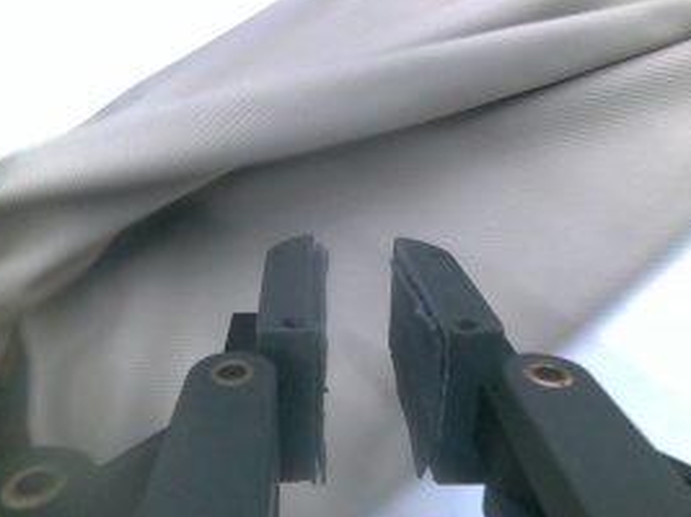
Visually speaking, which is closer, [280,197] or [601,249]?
[601,249]

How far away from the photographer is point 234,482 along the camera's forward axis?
0.161 ft

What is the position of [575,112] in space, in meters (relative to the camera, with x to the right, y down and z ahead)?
(0.065, -0.042, 0.165)

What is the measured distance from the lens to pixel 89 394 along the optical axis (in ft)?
0.465

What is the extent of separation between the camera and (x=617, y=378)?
11.6 cm

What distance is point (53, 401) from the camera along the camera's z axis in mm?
146

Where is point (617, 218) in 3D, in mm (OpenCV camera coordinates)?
(65, -10, 141)

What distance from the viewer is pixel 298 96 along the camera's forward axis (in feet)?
0.438

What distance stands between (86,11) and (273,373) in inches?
8.59

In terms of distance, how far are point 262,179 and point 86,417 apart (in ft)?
0.266

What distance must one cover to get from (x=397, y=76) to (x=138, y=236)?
8.6 centimetres

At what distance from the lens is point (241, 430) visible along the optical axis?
0.183 ft

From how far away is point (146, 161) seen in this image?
12.1cm

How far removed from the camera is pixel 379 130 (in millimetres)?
151

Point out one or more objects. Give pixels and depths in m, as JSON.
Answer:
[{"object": "trousers", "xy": [469, 109], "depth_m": 0.170}]

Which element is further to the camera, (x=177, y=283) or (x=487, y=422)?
(x=177, y=283)

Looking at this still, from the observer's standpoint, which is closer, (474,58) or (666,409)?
(666,409)

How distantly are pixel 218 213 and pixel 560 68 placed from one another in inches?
4.29
